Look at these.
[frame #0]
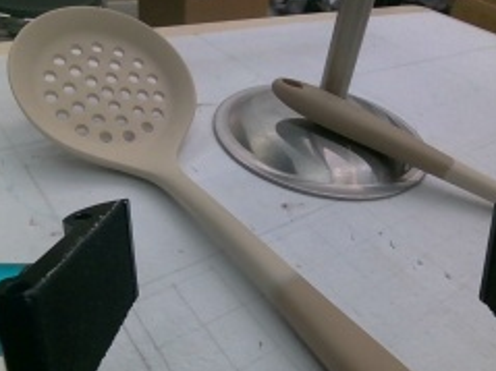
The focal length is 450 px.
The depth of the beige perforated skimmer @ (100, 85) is 10.7 inches.
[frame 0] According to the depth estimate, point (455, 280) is 8.4 inches from the camera.
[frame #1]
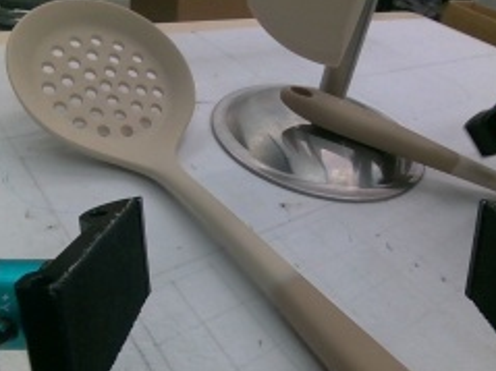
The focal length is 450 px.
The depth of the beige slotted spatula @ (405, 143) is 10.7 inches.
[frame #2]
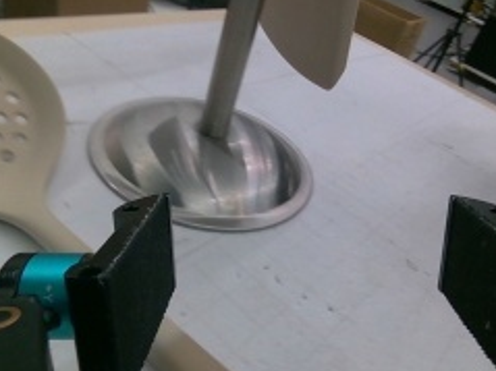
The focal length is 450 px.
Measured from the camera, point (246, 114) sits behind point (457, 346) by 5.5 inches.
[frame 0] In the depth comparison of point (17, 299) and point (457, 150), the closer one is point (17, 299).
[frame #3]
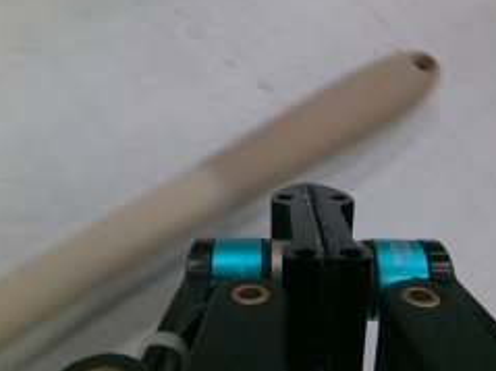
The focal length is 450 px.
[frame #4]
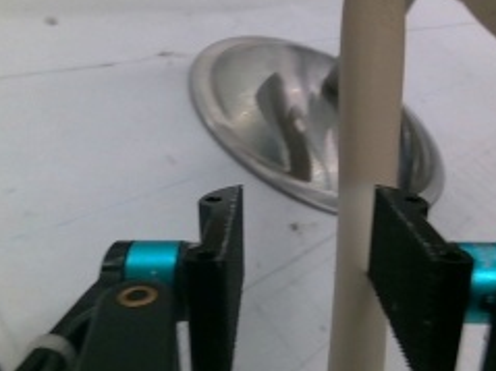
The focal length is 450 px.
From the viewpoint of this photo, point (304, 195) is 7.7 inches away.
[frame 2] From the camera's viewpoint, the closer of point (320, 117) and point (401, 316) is point (401, 316).
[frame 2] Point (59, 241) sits 8.0 inches from the camera.
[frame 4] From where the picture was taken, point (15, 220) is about 5.7 inches away.
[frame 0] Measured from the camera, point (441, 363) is 6.9 inches away.
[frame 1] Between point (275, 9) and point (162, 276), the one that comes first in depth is point (162, 276).
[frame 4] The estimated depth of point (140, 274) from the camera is 3.0 inches.
